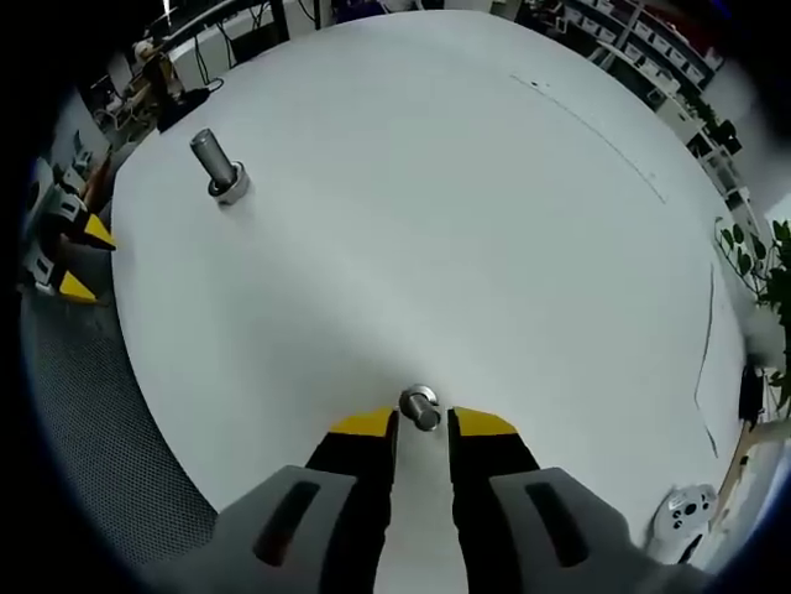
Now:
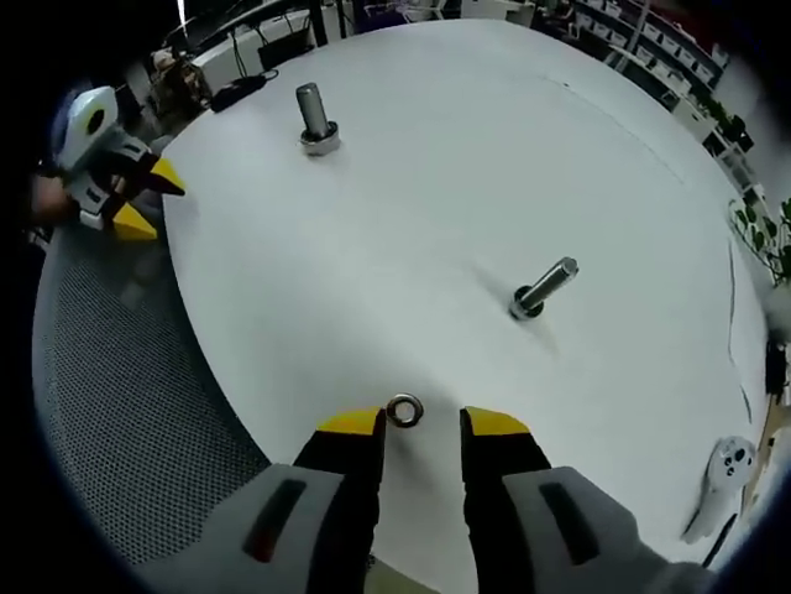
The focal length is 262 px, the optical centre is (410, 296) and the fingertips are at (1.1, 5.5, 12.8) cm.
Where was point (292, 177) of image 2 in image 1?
[204, 228]
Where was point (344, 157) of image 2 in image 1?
[253, 204]
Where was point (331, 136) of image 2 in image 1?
[237, 182]
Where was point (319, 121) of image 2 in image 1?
[223, 168]
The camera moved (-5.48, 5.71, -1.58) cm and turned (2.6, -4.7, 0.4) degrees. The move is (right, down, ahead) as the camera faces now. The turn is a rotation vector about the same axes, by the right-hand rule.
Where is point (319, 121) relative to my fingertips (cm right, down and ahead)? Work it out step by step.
In image 1: (223, 168)
Lens distortion: too large to triangulate
Estimated depth ≈ 17.5 cm
Right of the camera ≈ -7.6 cm
Down from the camera ≈ -14.7 cm
From the fingertips = (right, down, depth) − fingertips = (-7.6, -14.7, 17.5) − (1.1, 5.5, 12.8) = (-8.7, -20.2, 4.7) cm
Between the fingers? no
